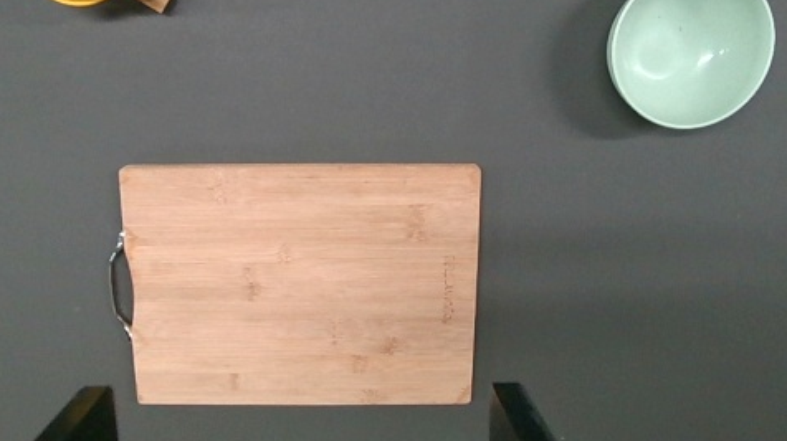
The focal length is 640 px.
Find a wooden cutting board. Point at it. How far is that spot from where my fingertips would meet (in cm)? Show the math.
Where the fingertips would meet: pixel (305, 425), depth: about 16.4 cm
Wooden cutting board: pixel (295, 284), depth: about 60.6 cm
Ahead = object depth - fingertip depth = 60.6 - 16.4 = 44.2 cm
Right of the fingertips: about -3.7 cm
Down from the fingertips: about 3.3 cm
Straight-line distance = sqrt(ahead^2 + right^2 + down^2) = sqrt(44.2^2 + (-3.7)^2 + 3.3^2) = 44.5 cm
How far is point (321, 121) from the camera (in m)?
0.587
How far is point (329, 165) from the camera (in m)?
0.585
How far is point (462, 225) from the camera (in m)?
0.593
